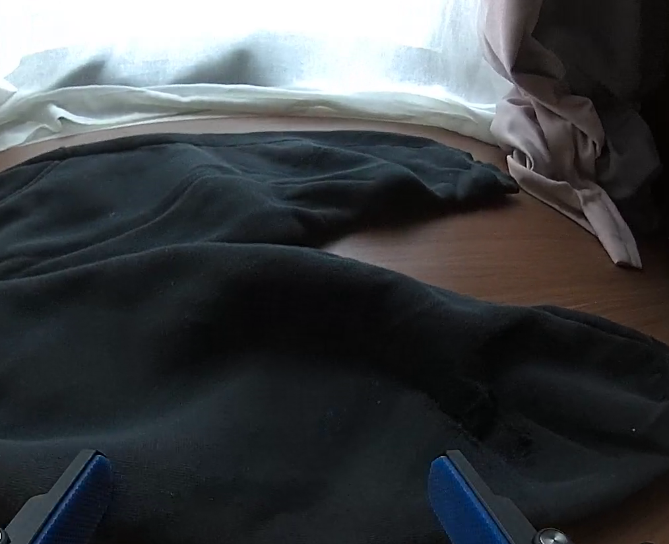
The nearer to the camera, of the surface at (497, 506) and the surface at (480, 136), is the surface at (497, 506).
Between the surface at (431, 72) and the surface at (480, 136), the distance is 0.12 meters.
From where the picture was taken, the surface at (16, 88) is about 0.36 meters away.
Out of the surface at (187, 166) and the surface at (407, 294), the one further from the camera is the surface at (187, 166).
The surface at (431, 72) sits 0.50 meters from the camera.
